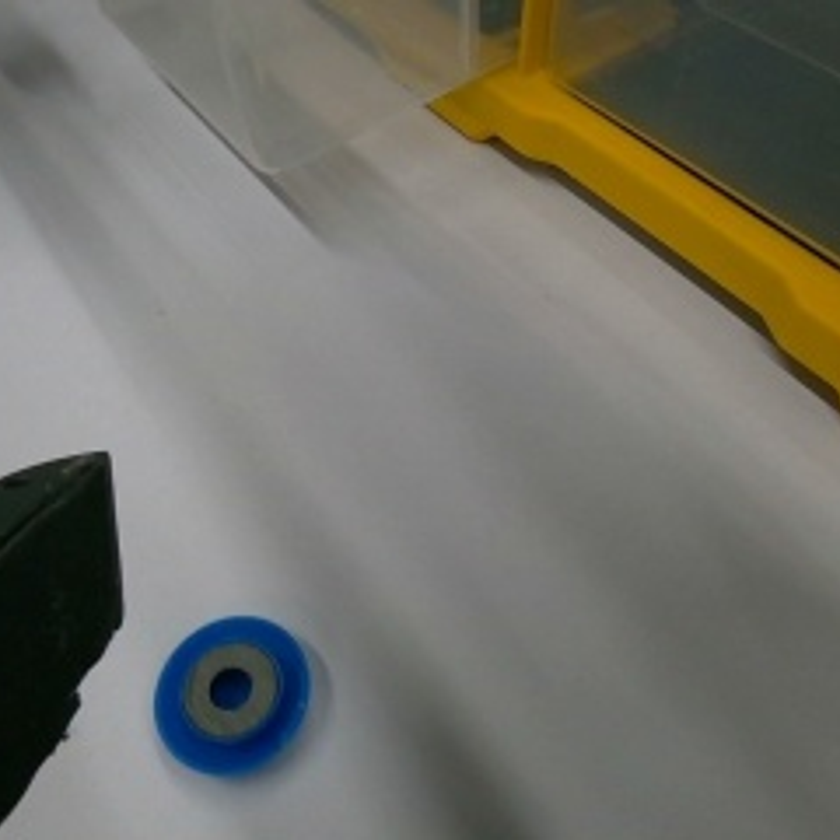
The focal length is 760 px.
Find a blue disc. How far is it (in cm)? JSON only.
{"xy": [236, 673], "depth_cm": 14.5}
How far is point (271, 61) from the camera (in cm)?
18.0
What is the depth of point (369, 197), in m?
0.230
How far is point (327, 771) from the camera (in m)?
0.140
